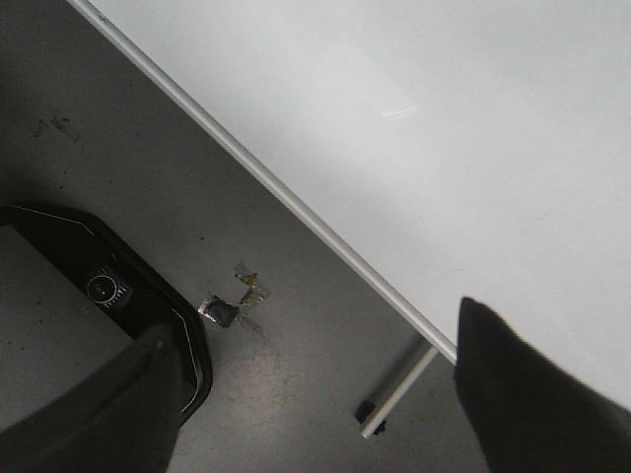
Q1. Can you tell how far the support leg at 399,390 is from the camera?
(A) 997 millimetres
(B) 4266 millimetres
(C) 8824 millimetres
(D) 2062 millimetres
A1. A

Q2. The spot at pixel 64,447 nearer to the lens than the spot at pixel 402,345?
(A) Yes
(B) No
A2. A

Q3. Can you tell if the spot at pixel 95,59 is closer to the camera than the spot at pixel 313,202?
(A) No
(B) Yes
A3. A

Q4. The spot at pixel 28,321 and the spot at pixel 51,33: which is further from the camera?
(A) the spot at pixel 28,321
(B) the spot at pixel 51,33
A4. B

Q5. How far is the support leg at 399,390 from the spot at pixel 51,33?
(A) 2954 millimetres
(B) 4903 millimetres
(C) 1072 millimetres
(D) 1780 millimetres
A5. C

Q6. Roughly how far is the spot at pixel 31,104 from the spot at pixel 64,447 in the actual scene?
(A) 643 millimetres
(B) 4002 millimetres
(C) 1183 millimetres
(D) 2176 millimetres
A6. C

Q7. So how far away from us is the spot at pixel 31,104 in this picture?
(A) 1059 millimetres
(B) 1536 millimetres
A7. A

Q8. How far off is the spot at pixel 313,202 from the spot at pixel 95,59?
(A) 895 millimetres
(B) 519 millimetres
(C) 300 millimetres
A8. A

